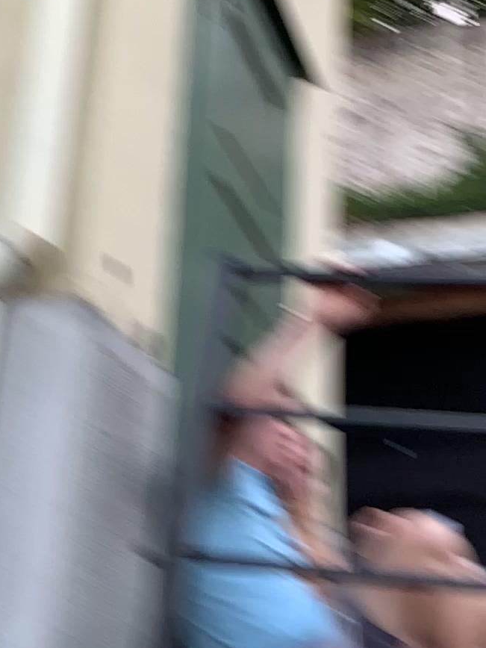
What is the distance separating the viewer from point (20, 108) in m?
2.65

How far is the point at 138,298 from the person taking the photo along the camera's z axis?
261 centimetres

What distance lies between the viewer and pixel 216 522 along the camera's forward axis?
8.58 feet

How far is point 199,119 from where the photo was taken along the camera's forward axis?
313 centimetres

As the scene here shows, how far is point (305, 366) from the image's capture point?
251cm

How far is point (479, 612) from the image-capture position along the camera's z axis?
2.78 metres

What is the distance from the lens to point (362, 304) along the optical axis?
2.53m

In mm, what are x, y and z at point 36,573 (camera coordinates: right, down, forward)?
(-371, 448, 2162)

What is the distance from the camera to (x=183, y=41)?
307 cm

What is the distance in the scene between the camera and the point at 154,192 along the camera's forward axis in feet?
9.09

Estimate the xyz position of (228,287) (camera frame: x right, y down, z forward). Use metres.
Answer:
(-0.03, -0.08, 2.57)

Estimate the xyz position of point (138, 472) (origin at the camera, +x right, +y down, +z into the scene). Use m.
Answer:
(-0.22, 0.31, 2.50)
